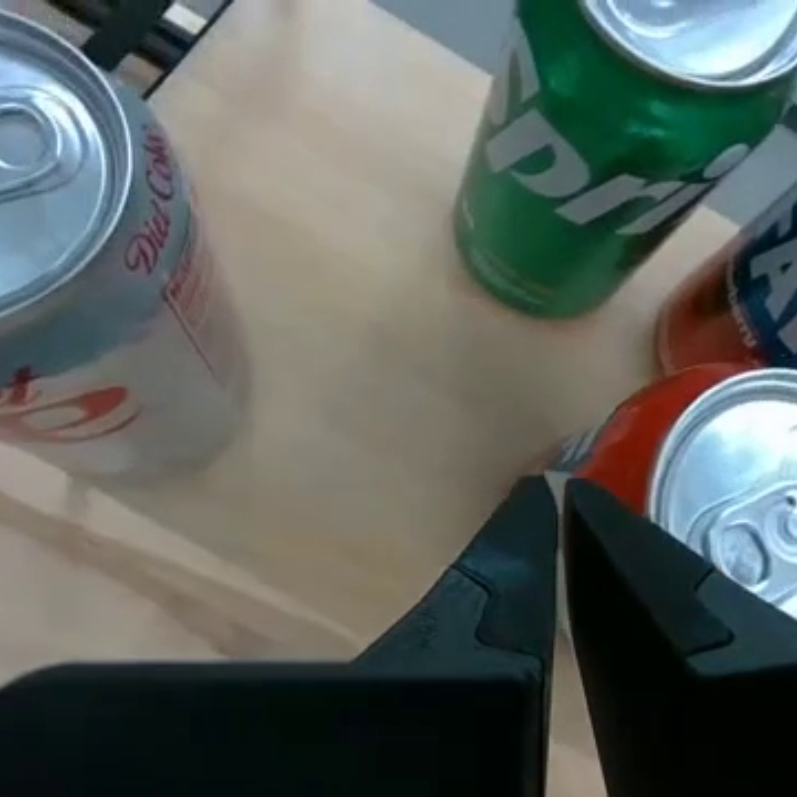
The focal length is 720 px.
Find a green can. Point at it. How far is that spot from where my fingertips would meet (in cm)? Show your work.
Where the fingertips would meet: pixel (576, 514), depth ≈ 10.9 cm
Green can: pixel (645, 85), depth ≈ 14.1 cm
Ahead = object depth - fingertip depth = 14.1 - 10.9 = 3.2 cm
Right of the fingertips ≈ 1.7 cm
Down from the fingertips ≈ -7.9 cm
Straight-line distance = √(ahead² + right² + down²) = √(3.2² + 1.7² + (-7.9)²) = 8.7 cm
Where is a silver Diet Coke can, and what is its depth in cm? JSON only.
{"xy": [14, 302], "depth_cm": 10.2}
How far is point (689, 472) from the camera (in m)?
0.117
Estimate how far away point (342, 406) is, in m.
0.230
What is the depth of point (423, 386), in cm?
23.7
